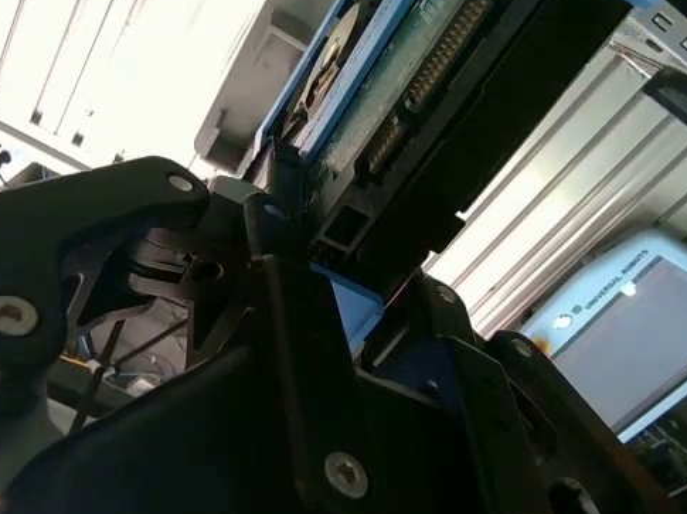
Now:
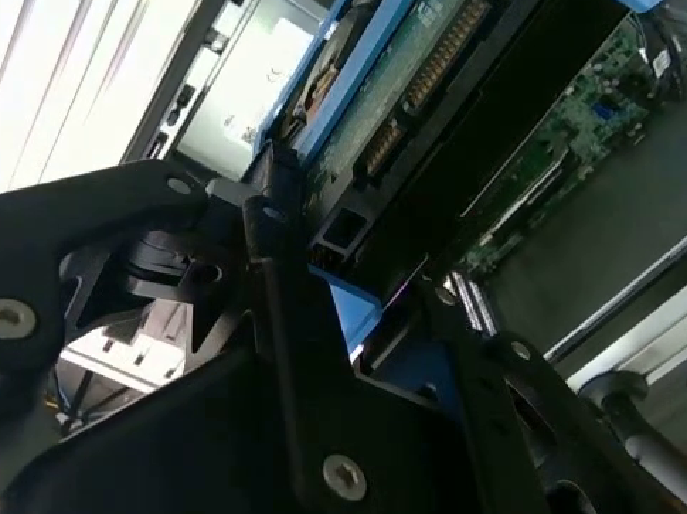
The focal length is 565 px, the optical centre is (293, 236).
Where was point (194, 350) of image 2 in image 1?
on the gripper
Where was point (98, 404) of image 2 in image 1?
[133, 351]
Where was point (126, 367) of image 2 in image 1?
hidden
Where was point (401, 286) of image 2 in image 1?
moved
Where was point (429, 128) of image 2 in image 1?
moved
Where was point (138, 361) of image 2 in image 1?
hidden
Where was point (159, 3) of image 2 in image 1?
out of view
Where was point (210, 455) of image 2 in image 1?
on the gripper
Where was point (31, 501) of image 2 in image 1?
on the gripper
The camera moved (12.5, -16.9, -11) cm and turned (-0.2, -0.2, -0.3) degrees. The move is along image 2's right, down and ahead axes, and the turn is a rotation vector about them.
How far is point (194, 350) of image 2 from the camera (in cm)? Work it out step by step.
Same point in image 1: it moves with the camera, so can't triangulate
Depth by eye ≈ 10.6 cm
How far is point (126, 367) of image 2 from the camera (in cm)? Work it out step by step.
Same point in image 1: hidden, so can't triangulate
Depth by eye ≈ 67.6 cm
